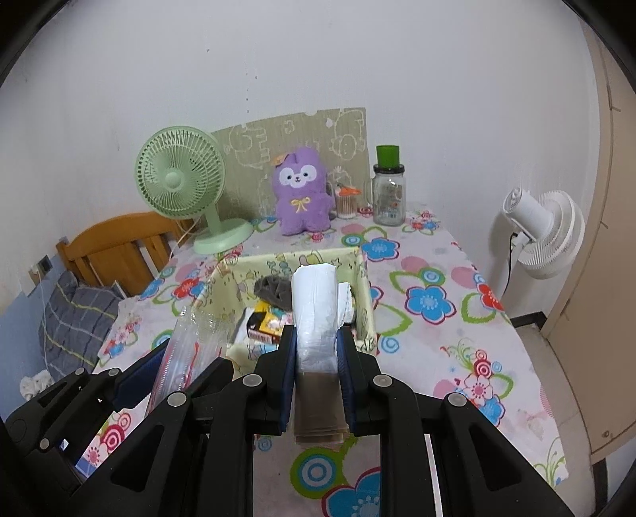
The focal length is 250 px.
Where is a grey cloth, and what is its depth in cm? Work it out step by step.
Position in the image: (274, 290)
Edges: (272, 275), (272, 306)
Size in the image = 306 - 275 = 31 px
Real size ≈ 3.8 cm
Distance from the camera = focal length × real size / size in the image = 250 × 3.8 / 31 = 30.6 cm
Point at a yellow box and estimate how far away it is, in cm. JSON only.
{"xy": [264, 322], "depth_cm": 28.3}
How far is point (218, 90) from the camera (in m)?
0.483
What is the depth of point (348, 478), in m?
0.170
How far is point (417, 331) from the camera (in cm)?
30.2
